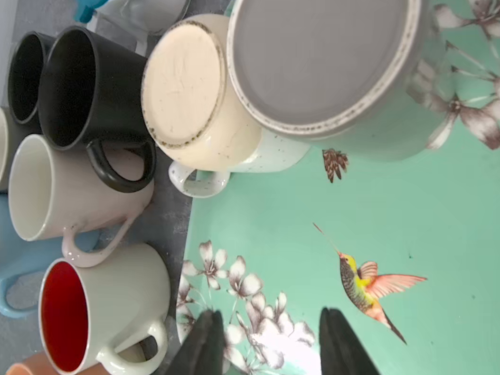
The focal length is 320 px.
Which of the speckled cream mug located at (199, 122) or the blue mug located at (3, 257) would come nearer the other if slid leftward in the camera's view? The speckled cream mug.
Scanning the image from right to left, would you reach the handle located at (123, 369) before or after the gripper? After.
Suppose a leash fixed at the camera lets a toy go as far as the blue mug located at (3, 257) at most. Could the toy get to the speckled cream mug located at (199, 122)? Yes.
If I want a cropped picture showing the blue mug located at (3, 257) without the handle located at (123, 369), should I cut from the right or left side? Right.
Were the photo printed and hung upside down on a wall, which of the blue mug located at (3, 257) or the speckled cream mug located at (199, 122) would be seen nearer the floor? The speckled cream mug.
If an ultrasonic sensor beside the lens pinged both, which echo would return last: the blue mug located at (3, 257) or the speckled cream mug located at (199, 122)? The blue mug.
